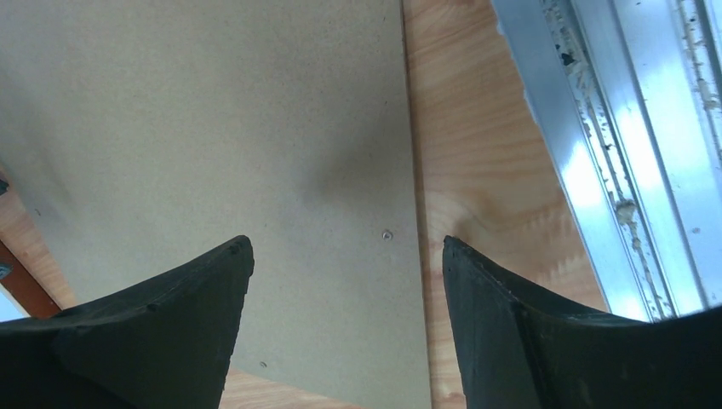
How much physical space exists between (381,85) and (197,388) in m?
0.112

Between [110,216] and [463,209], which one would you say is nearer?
[463,209]

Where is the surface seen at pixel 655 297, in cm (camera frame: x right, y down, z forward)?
(10.5, 3.4, 12.8)

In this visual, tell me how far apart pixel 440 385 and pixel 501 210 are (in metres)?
0.105

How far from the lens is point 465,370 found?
0.113m

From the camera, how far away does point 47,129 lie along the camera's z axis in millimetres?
225

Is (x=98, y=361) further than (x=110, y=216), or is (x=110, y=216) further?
(x=110, y=216)

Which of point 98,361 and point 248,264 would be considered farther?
point 248,264

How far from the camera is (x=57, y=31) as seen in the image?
18.5 centimetres

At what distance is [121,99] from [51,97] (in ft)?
0.197

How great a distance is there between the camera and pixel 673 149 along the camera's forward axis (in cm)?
10.8

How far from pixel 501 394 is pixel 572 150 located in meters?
0.080

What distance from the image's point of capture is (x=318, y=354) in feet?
0.705

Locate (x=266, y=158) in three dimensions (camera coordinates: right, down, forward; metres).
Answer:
(-0.042, -0.020, 0.167)

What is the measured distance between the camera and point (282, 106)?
0.152m

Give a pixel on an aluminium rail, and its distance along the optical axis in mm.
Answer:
[596,128], 113 mm

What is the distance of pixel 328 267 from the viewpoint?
181mm

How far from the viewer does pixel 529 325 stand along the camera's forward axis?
6.9 centimetres
